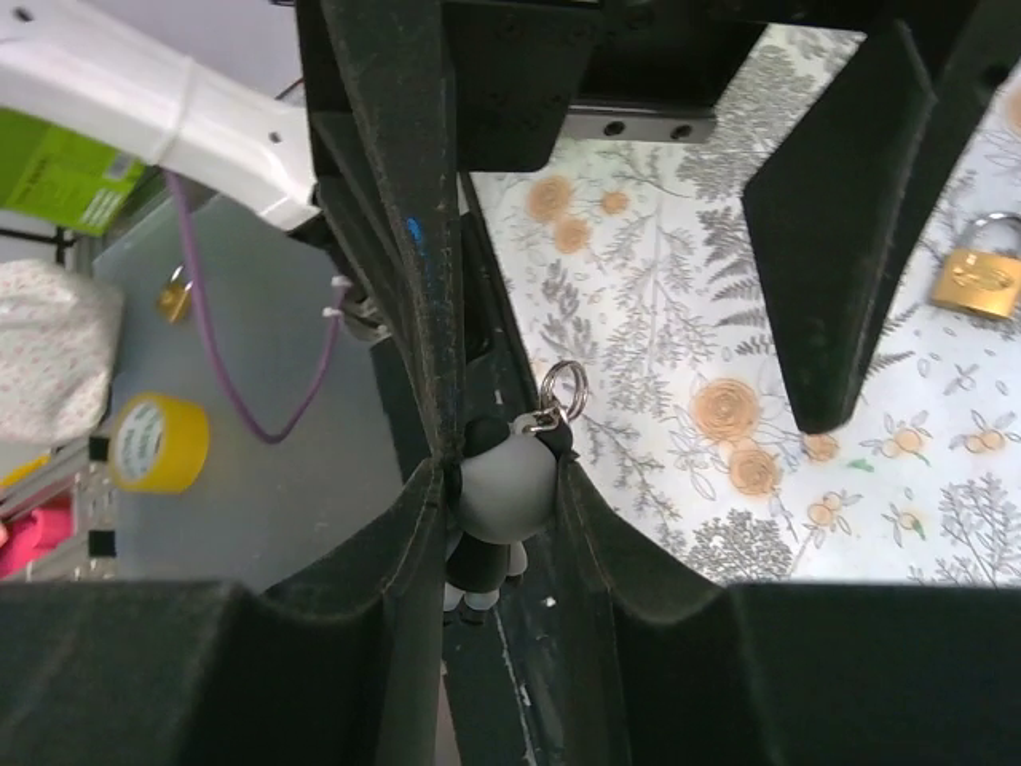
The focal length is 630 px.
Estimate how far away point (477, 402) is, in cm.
48.2
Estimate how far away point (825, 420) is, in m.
0.15
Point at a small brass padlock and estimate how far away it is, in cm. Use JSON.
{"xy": [176, 296], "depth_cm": 69.0}
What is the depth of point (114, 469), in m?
0.63
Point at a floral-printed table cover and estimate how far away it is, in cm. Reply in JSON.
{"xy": [626, 254], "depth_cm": 44.4}
